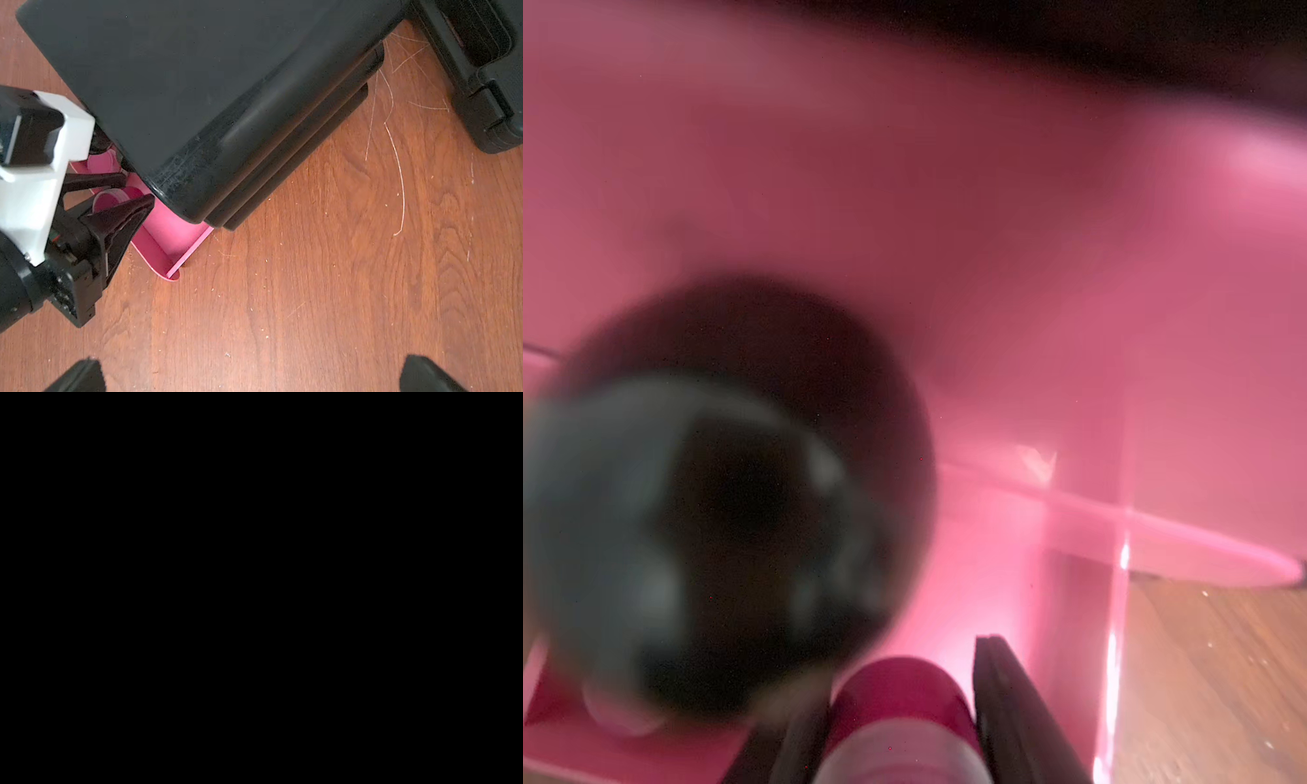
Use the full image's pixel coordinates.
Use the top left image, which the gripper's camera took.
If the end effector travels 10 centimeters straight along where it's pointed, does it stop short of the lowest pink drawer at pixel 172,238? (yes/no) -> Yes
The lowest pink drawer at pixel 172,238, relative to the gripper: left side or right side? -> Left
